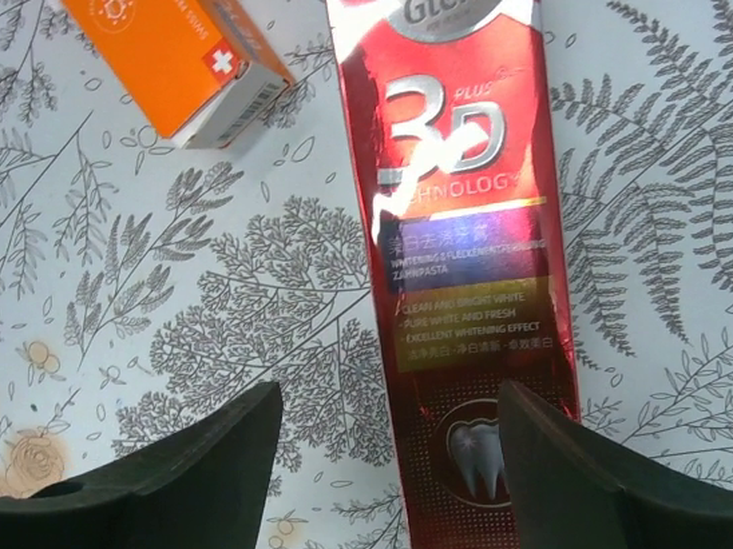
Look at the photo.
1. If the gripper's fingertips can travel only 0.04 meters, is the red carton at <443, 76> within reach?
No
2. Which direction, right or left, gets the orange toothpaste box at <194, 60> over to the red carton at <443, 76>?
Right
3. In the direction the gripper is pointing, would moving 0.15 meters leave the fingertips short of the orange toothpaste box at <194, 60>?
No
